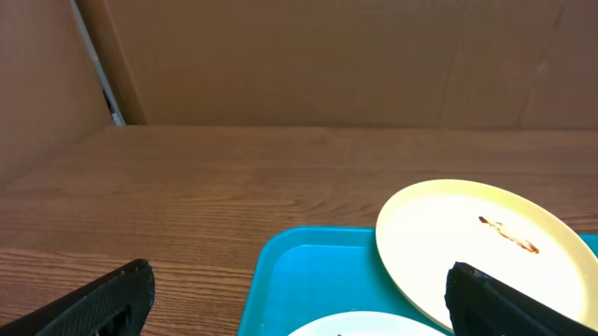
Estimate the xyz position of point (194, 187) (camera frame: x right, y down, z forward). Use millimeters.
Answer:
(-152, 27, 435)

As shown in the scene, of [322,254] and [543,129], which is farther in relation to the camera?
[543,129]

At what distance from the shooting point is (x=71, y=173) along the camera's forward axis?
0.489 meters

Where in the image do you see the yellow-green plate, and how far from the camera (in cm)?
(467,233), 30.9 cm

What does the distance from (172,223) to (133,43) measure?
0.423 meters

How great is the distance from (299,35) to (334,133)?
18.3 cm

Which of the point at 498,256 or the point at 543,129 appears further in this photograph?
the point at 543,129

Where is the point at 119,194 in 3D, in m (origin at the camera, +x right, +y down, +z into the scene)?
(-0.258, 0.037, 0.429)

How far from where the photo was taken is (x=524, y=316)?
0.209ft

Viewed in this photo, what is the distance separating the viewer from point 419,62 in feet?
1.707

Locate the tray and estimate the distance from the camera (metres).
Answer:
[308,271], 0.292 metres

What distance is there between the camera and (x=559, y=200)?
14.59 inches

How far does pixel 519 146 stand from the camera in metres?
0.496

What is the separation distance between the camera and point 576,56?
1.587ft

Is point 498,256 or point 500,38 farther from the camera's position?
point 500,38

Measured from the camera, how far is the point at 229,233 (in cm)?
34.8

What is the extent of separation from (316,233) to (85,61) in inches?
24.70

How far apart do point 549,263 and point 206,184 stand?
0.405 metres

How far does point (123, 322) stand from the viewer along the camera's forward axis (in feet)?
0.270
